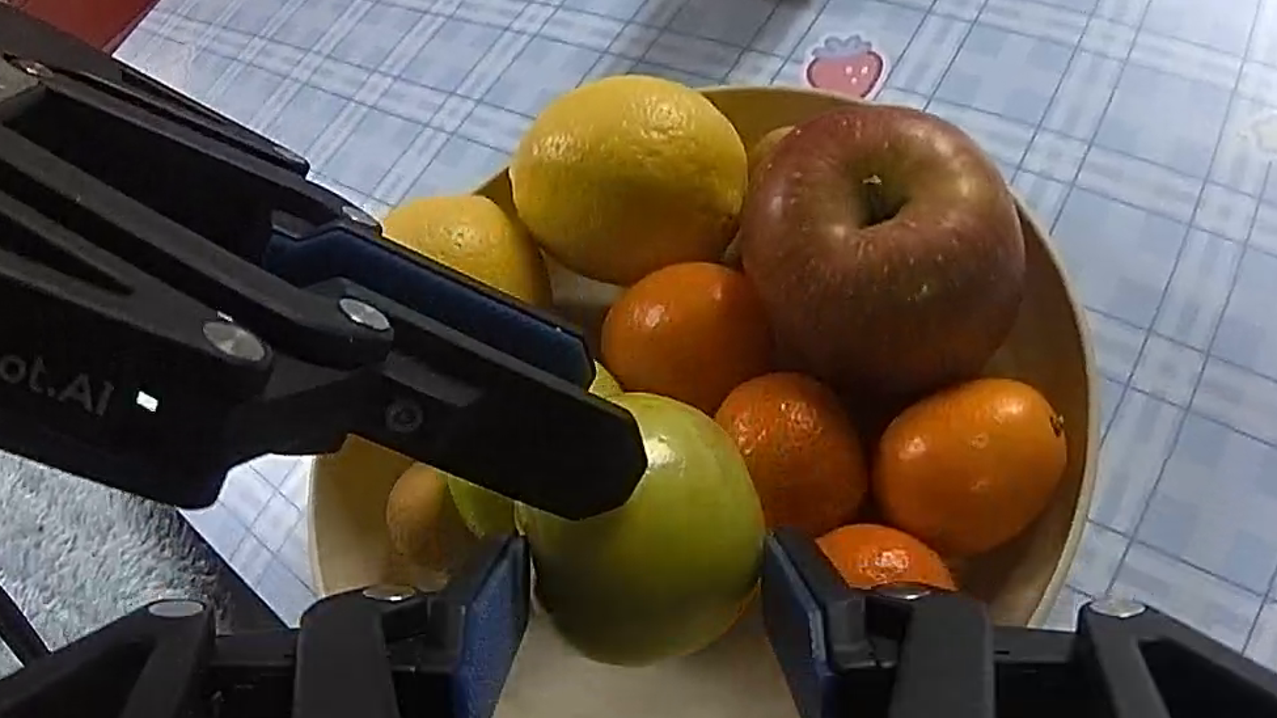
[request] If the robot turned its wrist camera as little as possible so that the red apple ended up dead centre, would it turn left or right?
[reply] right
[request] Scanning the photo bottom row first and moving up, which gets encountered later, the green fruit at x=648, y=579 or the red apple?
[reply] the red apple
[request] One statement says the red apple is right of the image centre; another says it is left. Which should be accepted, the second or the first?
[reply] the first
[request] Moving your eyes downward from the top of the picture, which do you hit first: the red apple or the green fruit at x=648, y=579?
[reply] the red apple
